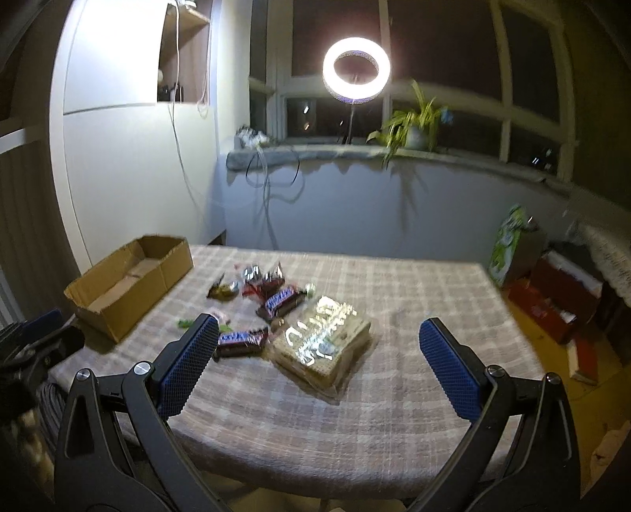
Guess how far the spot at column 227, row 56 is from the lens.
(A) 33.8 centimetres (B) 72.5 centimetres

(B)

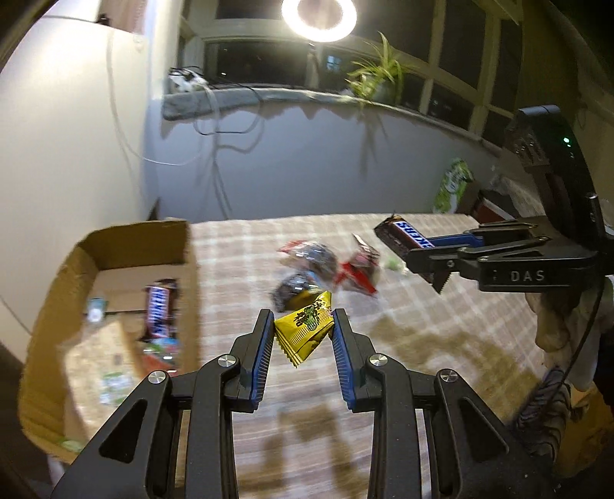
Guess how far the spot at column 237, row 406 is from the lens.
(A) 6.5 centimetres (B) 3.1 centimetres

(A)

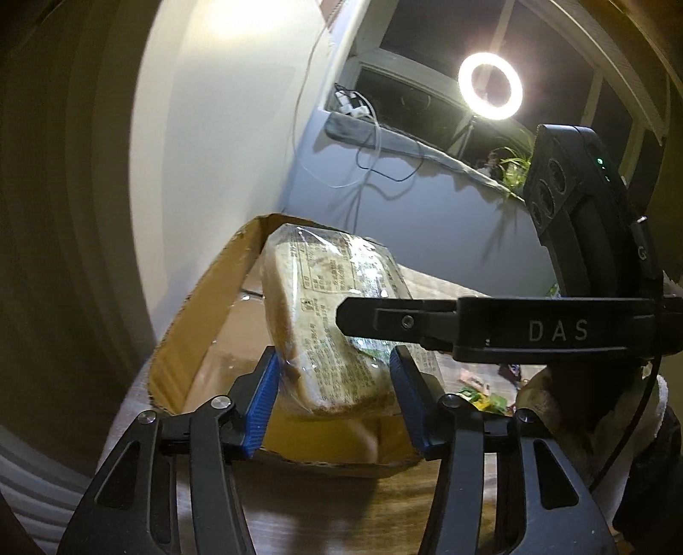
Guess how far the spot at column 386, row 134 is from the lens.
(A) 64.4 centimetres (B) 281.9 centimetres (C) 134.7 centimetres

(A)

